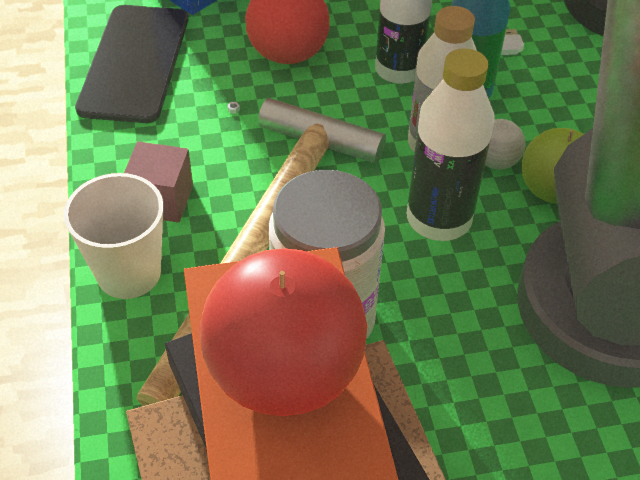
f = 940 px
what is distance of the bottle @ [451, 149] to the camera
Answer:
about 0.680 m
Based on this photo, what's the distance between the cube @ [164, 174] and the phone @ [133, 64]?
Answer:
about 0.183 m
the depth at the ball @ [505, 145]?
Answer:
about 0.779 m
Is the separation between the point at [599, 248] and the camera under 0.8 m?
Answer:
yes
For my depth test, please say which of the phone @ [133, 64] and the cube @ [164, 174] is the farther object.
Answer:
the phone
